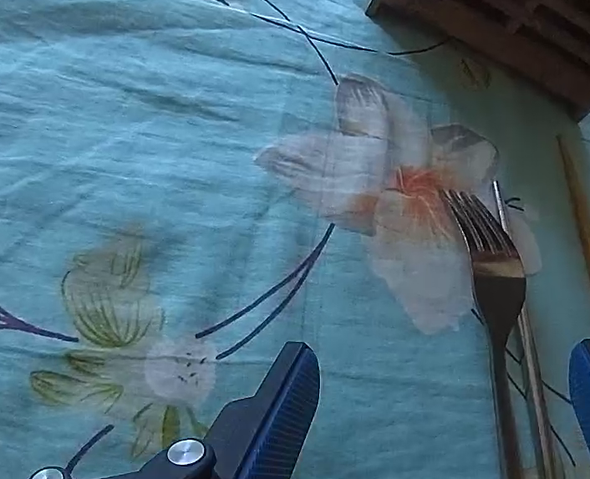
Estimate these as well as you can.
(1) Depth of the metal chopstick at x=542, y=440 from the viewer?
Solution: 16.2 cm
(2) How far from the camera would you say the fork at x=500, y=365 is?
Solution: 17.3 cm
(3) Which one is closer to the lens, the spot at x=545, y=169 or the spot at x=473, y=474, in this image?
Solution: The spot at x=473, y=474
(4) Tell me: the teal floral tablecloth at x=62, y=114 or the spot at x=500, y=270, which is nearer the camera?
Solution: The teal floral tablecloth at x=62, y=114
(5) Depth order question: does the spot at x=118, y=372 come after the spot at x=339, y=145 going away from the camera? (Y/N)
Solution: N
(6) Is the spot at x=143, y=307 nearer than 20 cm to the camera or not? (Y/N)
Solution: Y
